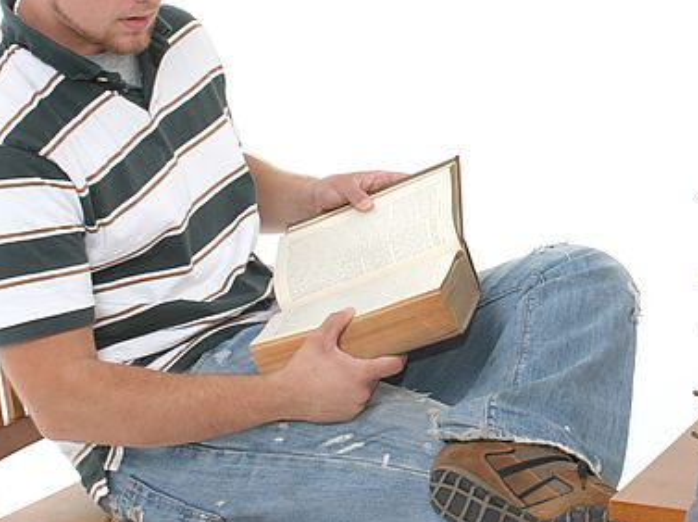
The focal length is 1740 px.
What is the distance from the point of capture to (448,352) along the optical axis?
7.51 ft

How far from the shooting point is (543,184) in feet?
13.4

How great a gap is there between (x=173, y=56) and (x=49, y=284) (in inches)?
17.9

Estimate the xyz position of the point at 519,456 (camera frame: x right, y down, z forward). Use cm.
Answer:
(19, 21, 189)

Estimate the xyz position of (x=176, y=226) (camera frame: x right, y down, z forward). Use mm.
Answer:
(-213, -43, 2199)

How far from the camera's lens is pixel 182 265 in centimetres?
221

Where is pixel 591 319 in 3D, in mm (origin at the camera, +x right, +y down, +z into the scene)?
(298, 72, 2125)

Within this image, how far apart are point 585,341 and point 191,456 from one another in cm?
49

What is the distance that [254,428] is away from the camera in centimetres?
206

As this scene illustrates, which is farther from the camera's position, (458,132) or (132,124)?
(458,132)

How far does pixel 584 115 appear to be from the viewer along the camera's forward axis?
408cm

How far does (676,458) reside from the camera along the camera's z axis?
61.2 inches

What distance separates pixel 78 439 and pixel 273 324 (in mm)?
258

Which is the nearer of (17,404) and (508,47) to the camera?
(17,404)

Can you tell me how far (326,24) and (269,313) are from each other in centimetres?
202

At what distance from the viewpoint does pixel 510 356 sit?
6.95ft

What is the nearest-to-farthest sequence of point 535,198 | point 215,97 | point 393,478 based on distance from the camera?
point 393,478, point 215,97, point 535,198

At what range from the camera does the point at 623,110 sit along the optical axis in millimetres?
4055

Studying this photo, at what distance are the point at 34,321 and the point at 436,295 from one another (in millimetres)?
448

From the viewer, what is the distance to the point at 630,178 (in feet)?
13.2

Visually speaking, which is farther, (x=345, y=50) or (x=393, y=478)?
(x=345, y=50)

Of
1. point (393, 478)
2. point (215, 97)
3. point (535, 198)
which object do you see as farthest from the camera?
point (535, 198)

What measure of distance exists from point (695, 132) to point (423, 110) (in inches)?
25.6
